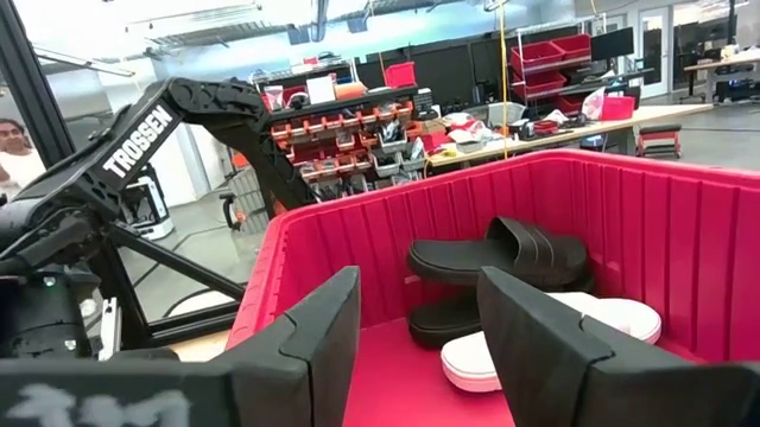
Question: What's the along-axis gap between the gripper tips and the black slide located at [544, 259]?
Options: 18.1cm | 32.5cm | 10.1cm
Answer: 32.5cm

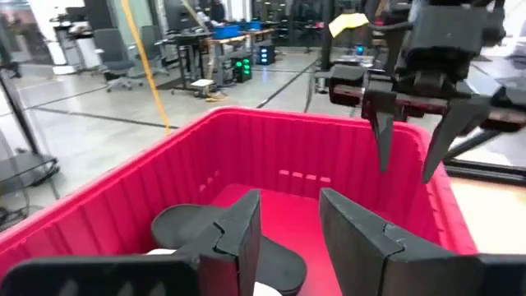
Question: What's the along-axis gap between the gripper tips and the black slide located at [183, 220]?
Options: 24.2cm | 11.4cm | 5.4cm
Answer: 24.2cm

